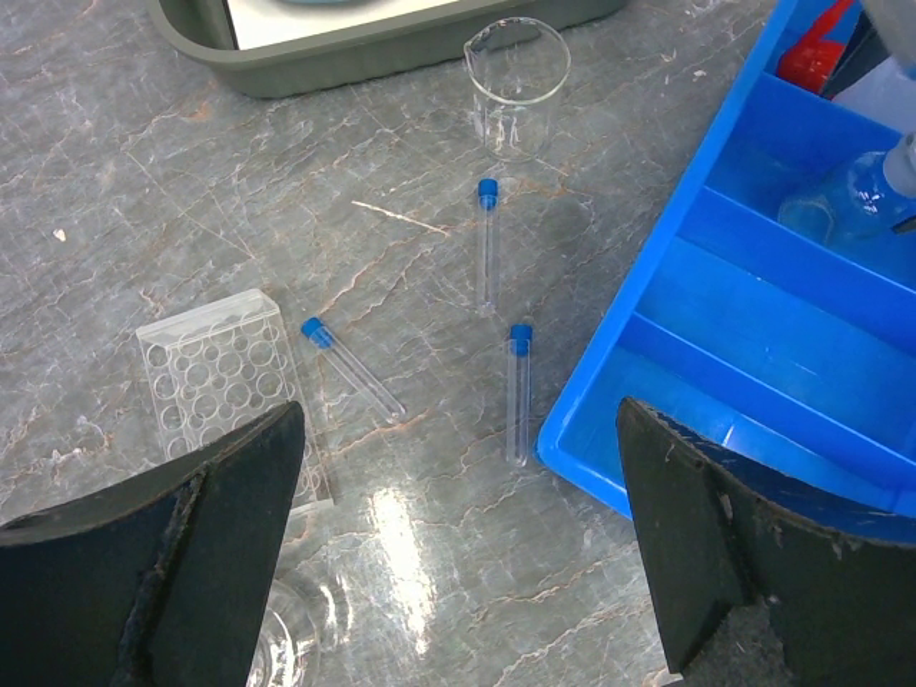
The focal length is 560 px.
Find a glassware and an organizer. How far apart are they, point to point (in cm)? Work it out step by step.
Glassware: pixel (520, 60), depth ≈ 39.4 cm
Organizer: pixel (218, 358), depth ≈ 34.8 cm
Difference across the image ≈ 28.4 cm
Depth difference = 39.4 - 34.8 = 4.6 cm
Distance = √(difference across the image² + depth difference²) = √(28.4² + 4.6²) = 28.8 cm
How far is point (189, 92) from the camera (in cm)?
39.8
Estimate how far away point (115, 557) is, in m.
0.07
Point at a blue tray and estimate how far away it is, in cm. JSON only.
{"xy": [770, 339], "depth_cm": 33.7}
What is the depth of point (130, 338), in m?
0.36
